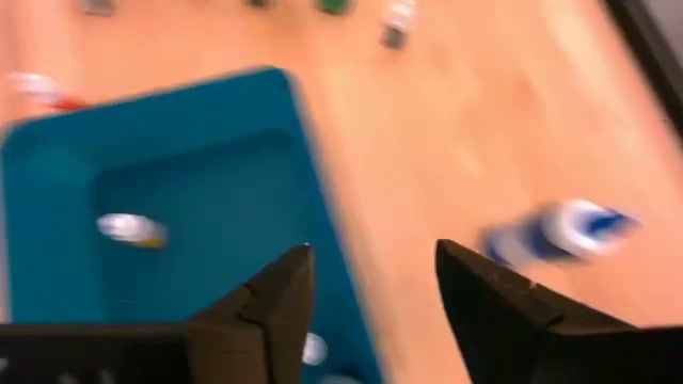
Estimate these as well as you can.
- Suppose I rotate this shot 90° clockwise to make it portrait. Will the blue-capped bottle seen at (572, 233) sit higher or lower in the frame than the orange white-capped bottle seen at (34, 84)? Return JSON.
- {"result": "lower"}
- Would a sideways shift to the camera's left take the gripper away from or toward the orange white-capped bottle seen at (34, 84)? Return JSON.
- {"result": "toward"}
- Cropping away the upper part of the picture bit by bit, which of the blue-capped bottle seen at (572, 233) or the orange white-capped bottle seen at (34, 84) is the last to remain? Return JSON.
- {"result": "the blue-capped bottle"}
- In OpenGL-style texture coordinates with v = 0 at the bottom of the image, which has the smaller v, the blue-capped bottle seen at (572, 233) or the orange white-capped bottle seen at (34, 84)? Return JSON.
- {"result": "the blue-capped bottle"}
